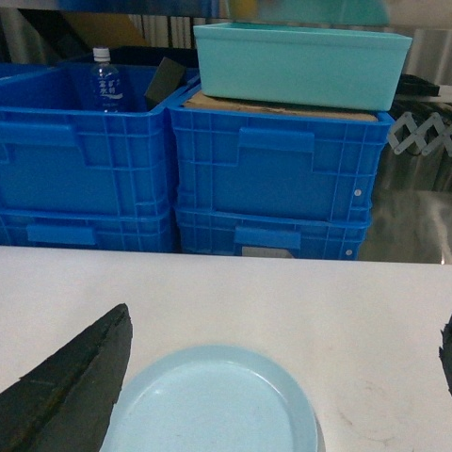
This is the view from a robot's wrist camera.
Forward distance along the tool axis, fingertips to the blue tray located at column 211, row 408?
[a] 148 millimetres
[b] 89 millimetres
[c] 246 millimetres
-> a
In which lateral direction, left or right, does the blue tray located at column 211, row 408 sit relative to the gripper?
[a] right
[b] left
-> b
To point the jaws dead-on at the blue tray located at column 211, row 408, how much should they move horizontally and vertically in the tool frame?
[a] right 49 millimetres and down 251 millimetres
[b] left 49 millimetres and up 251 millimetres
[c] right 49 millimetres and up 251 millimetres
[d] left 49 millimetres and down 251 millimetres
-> d
